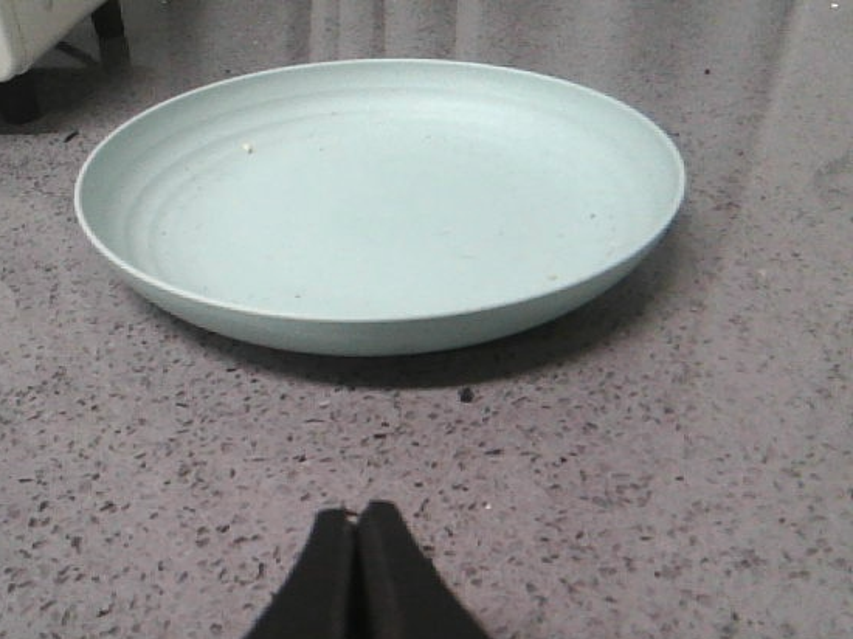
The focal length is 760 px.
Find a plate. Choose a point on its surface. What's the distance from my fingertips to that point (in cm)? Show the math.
Where the fingertips would meet: pixel (366, 562), depth ≈ 11.7 cm
Plate: pixel (362, 208), depth ≈ 28.5 cm
Forward = object depth − fingertip depth = 28.5 − 11.7 = 16.8 cm
Right of the fingertips ≈ -0.1 cm
Down from the fingertips ≈ -8.7 cm
Straight-line distance = √(forward² + right² + down²) = √(16.8² + (-0.1)² + (-8.7)²) = 18.9 cm
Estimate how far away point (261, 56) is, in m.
0.456
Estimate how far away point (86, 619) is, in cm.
15.5
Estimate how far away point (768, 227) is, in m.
0.270
